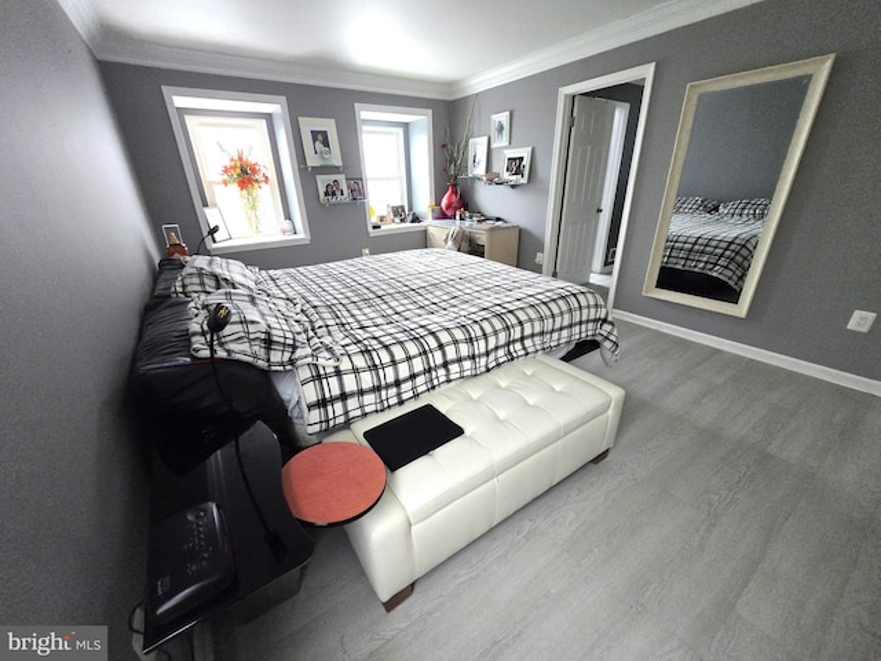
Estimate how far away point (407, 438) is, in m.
1.241
